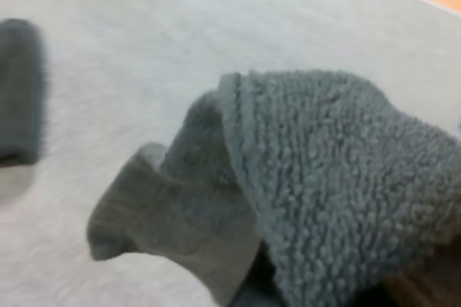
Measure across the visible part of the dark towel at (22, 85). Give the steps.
Physical size ≈ 13.5 cm
Opposite edges: (22, 21), (22, 163)
Size in pixels = 163 - 21 = 142 px
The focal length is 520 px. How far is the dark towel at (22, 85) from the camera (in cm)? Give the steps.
Distance from the camera = focal length · physical size / size in pixels = 520 · 13.5 / 142 = 49.4 cm
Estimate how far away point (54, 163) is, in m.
0.479
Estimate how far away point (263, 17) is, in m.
0.545
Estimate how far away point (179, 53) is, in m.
0.530
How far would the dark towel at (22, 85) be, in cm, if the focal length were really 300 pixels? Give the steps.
Distance from the camera = focal length · physical size / size in pixels = 300 · 13.5 / 142 = 28.5 cm
